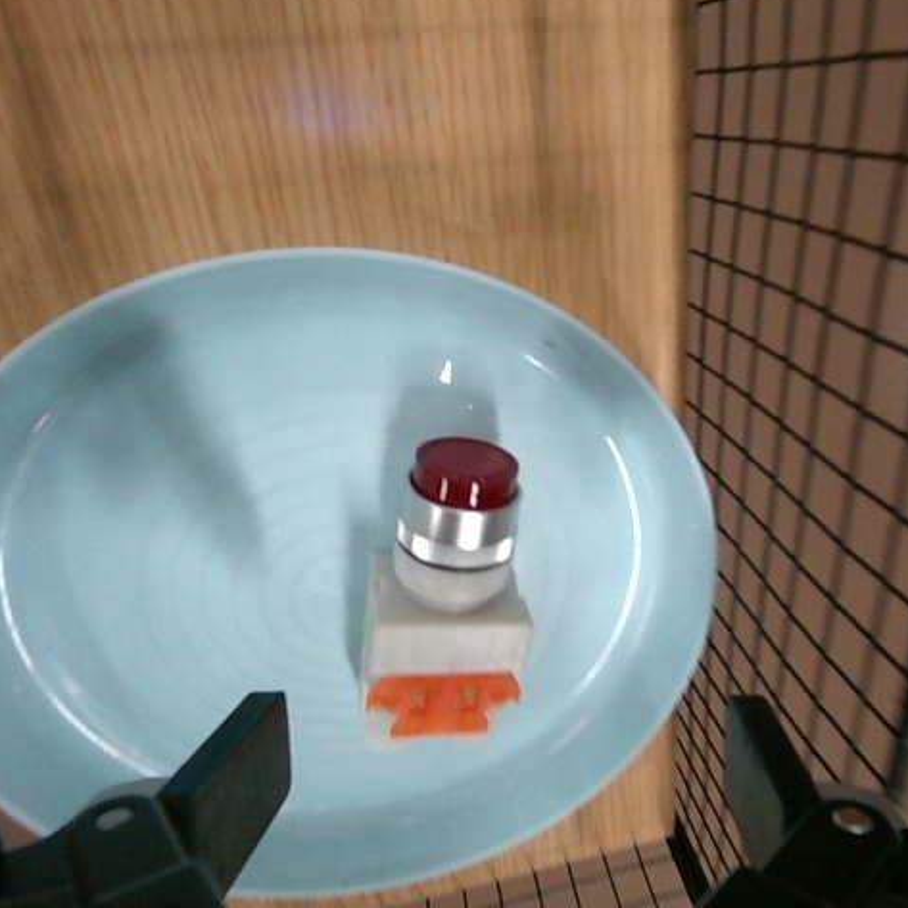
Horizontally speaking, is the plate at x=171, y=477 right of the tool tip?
no
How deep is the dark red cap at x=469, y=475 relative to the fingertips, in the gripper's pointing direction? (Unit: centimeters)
around 0.5 cm
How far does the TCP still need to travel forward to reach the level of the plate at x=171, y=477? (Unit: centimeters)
around 1.0 cm
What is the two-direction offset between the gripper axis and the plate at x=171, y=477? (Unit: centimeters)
left 7.7 cm / up 5.7 cm
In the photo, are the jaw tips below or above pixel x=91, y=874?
above
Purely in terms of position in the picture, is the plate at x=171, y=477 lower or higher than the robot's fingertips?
higher
